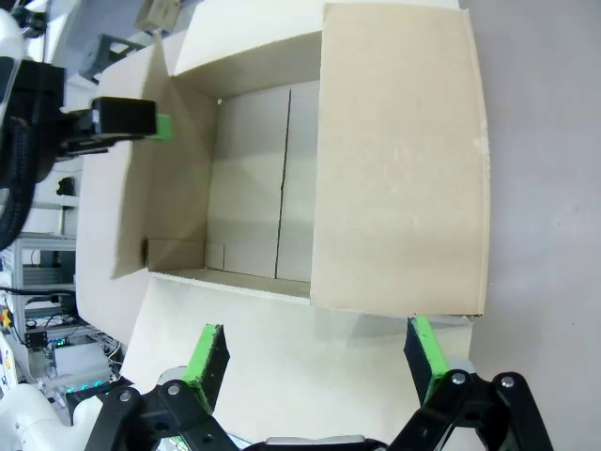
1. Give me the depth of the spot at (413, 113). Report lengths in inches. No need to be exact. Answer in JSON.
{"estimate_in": 9}
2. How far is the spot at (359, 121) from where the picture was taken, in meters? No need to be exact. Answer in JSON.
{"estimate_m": 0.23}
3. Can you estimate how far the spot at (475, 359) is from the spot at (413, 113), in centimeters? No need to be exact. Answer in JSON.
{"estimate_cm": 25}
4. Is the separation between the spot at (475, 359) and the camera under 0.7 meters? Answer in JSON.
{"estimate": true}
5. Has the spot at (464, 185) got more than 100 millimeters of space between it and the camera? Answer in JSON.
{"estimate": true}
